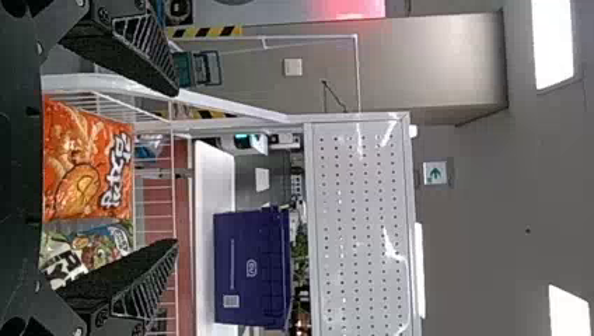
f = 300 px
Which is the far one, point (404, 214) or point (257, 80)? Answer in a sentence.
Of the two, point (404, 214) and point (257, 80), the farther is point (257, 80).
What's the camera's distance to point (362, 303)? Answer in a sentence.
Seen from the camera, point (362, 303) lies at a depth of 0.52 m.
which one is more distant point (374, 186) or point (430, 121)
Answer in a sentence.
Of the two, point (374, 186) and point (430, 121), the farther is point (430, 121).
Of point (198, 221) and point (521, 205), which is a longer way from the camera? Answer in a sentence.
Of point (198, 221) and point (521, 205), the one farther from the camera is point (521, 205).
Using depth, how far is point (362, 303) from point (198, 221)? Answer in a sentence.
Going straight from point (362, 303) to point (198, 221) covers 0.92 m.
